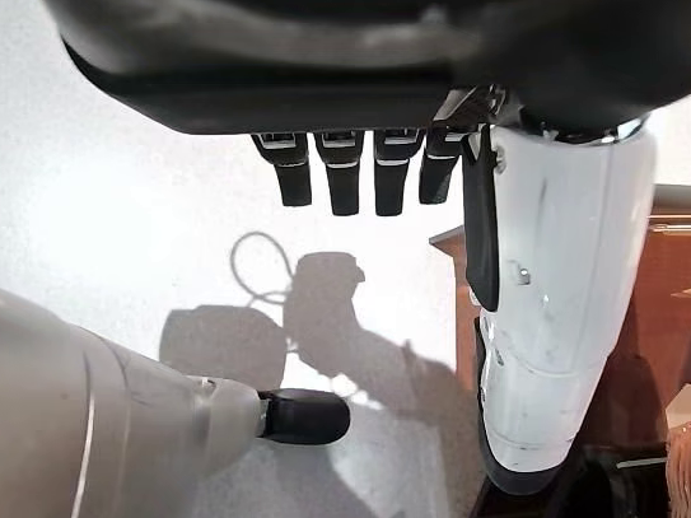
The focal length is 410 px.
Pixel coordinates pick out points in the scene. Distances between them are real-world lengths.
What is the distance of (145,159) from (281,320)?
11.98 inches

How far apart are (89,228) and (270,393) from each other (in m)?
0.330

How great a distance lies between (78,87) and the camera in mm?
624

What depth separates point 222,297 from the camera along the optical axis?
21.73 inches

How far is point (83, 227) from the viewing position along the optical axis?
22.36 inches

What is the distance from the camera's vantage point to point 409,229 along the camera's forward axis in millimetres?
584

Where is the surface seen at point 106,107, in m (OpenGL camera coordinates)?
(-0.353, 0.225, -0.618)

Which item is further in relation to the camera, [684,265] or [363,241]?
[363,241]

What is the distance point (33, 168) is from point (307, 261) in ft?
1.311

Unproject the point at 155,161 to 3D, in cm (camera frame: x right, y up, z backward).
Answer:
(-27.1, 14.1, -59.8)

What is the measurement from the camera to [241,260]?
1.856 ft

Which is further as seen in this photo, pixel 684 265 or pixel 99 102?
pixel 99 102

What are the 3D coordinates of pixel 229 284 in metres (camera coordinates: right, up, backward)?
(-0.153, -0.033, -0.557)

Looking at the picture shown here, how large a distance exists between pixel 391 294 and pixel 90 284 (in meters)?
0.390

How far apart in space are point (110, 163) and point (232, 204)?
0.598ft

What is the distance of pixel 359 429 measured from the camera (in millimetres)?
516

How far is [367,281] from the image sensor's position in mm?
564

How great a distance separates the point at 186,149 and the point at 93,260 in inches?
7.65

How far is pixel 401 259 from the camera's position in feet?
1.882

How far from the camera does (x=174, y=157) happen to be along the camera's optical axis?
60.1 cm
